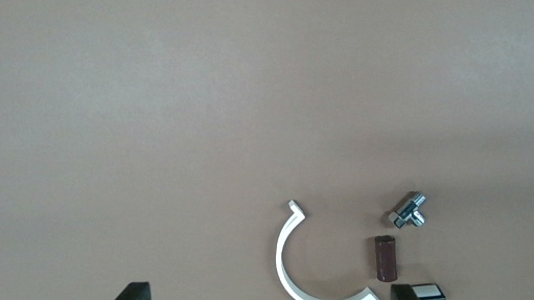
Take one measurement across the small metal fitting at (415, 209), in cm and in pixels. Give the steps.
Real span ≈ 5.6 cm
Edges: (398, 227), (425, 200)
Apparent span = √((425 - 398)² + (227 - 200)²) = 38 px
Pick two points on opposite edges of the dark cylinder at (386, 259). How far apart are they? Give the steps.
Real span ≈ 6.6 cm
Edges: (385, 235), (387, 281)
Apparent span = √((387 - 385)² + (281 - 235)²) = 46 px
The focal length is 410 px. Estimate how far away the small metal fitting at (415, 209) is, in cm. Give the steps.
Depth = focal length · real span / apparent span = 410 · 5.6 / 38 = 60.4 cm
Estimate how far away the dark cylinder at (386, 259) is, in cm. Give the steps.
Depth = focal length · real span / apparent span = 410 · 6.6 / 46 = 58.8 cm
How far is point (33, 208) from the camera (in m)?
0.586
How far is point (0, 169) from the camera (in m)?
0.579
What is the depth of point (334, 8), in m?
0.560
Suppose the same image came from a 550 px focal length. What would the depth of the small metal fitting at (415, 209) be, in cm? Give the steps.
Depth = focal length · real span / apparent span = 550 · 5.6 / 38 = 81.1 cm
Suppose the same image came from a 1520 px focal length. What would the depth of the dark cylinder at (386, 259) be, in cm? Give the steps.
Depth = focal length · real span / apparent span = 1520 · 6.6 / 46 = 218.1 cm
